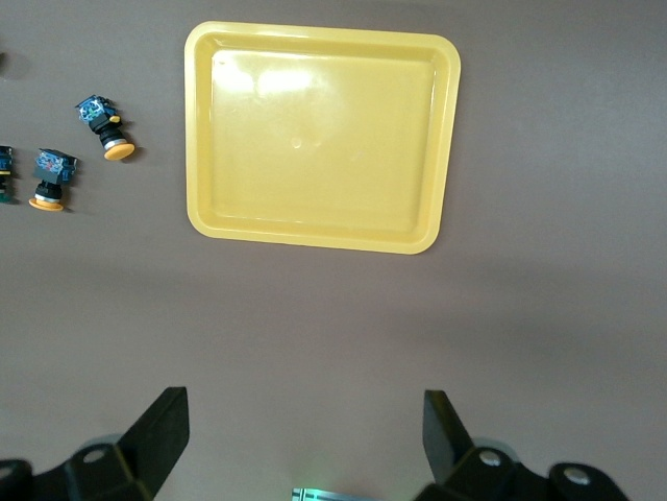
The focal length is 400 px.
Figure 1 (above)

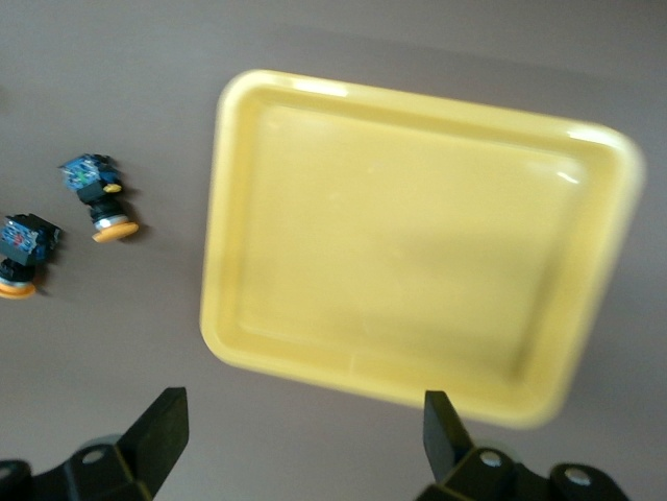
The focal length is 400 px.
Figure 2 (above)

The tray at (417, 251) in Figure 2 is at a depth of 36.8 cm.
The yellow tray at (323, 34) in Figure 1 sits 47.5 cm from the camera.
